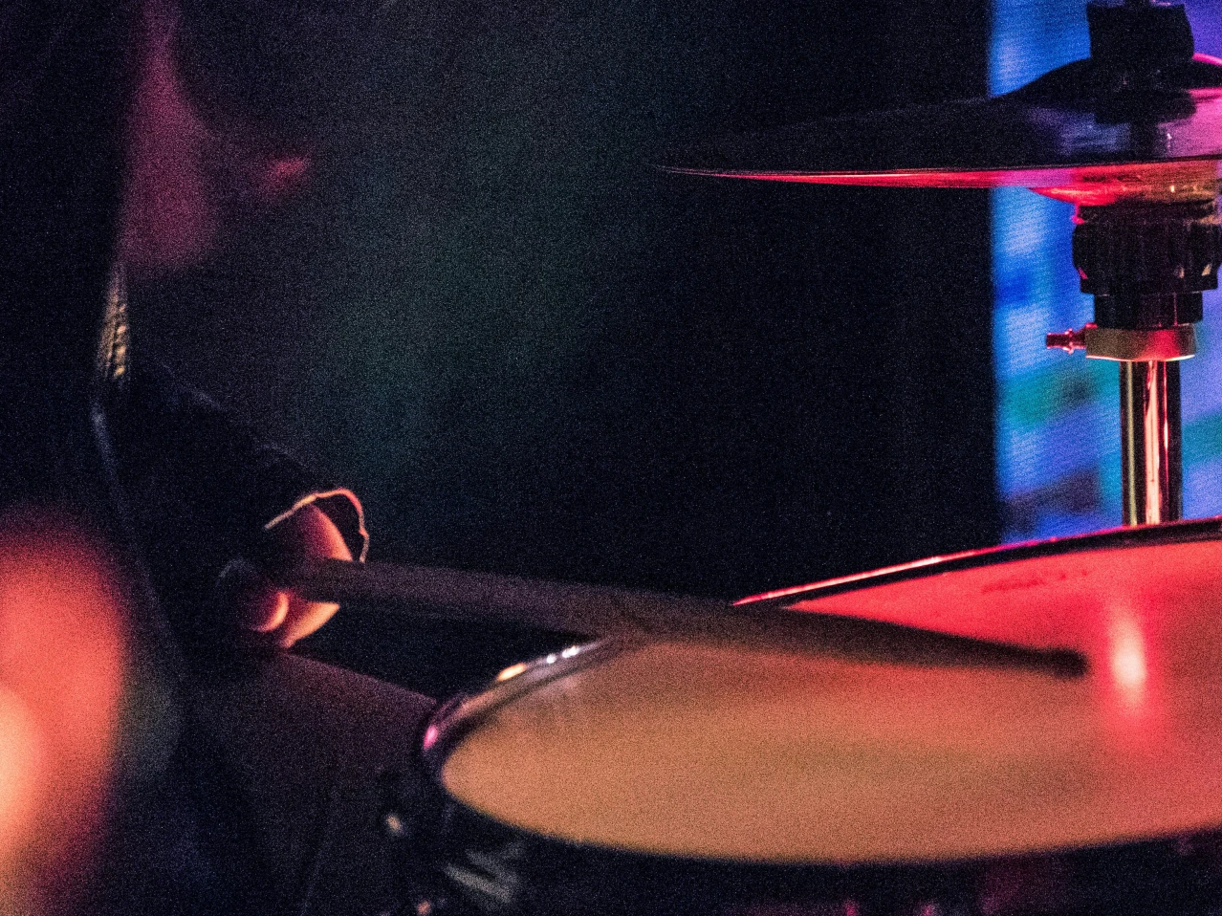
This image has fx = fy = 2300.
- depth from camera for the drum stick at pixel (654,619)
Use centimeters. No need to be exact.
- ~70 cm
